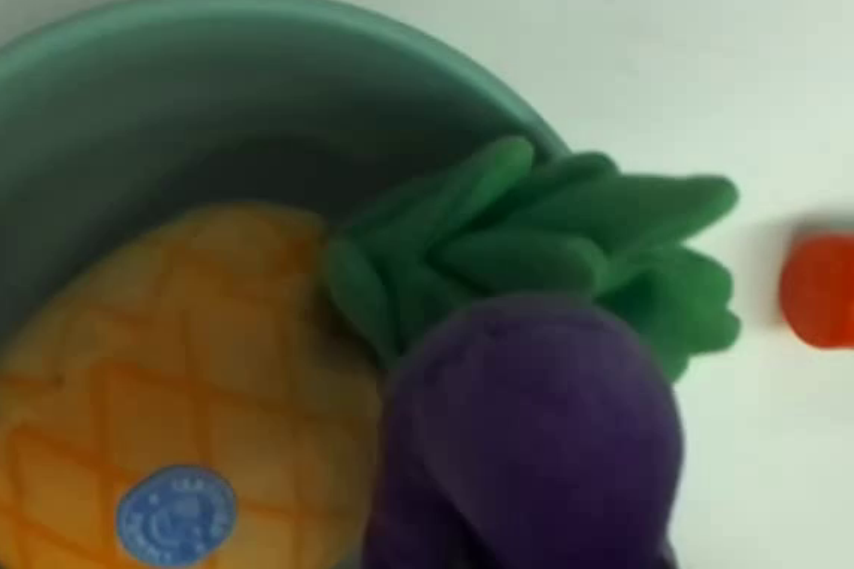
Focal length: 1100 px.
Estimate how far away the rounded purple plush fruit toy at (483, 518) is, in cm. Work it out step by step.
Physical size ~ 4.2 cm
Opposite edges: (373, 503), (667, 543)
Size in pixels = sqrt((667 - 373)**2 + (543 - 503)**2) = 297 px
Distance from the camera = focal length * physical size / size in pixels = 1100 * 4.2 / 297 = 15.6 cm
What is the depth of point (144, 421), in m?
0.193
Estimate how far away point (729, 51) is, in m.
0.300
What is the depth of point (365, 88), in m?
0.206
